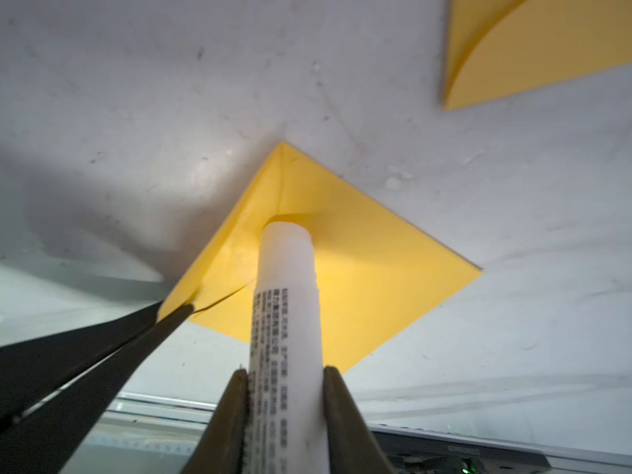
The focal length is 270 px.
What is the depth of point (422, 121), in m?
0.087
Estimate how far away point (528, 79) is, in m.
0.079
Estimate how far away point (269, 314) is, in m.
0.089
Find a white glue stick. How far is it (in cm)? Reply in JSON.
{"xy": [286, 430], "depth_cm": 7.0}
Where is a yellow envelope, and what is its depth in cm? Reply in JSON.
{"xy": [388, 273], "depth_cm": 12.7}
